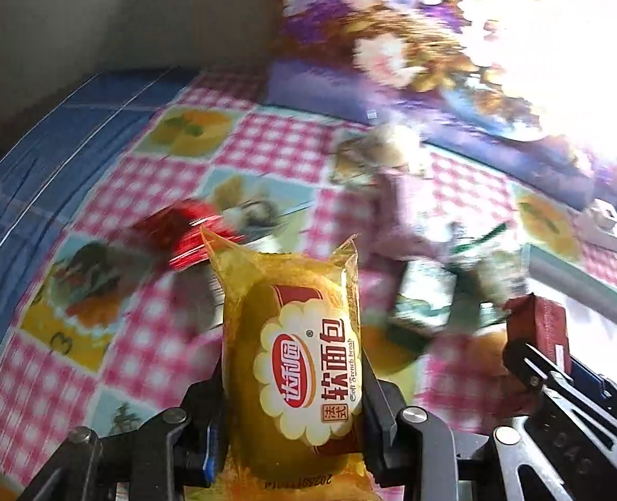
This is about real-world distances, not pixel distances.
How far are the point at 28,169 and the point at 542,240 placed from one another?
71.9 cm

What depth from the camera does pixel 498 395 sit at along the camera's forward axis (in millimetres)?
220

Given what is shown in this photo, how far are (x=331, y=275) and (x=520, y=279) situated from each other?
22.0cm

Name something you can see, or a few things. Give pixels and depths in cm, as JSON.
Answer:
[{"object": "yellow soft-bread packet", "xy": [297, 374], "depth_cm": 8.1}]

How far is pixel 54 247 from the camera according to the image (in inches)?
10.35

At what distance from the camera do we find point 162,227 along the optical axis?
24.3 centimetres

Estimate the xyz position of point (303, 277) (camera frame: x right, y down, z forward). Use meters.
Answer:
(-0.001, 0.008, 0.095)

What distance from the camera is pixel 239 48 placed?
46.5cm

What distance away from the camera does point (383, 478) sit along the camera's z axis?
0.064 meters

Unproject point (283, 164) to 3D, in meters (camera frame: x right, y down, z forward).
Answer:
(-0.027, -0.096, 0.347)

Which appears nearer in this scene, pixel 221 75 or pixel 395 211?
pixel 395 211

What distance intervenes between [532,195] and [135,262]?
501mm

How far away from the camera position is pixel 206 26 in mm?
439

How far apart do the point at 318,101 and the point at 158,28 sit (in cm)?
35.9

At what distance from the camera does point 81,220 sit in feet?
0.937

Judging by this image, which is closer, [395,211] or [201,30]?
[395,211]

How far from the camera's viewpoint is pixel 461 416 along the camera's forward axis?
0.209 meters

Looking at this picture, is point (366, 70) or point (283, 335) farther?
point (366, 70)
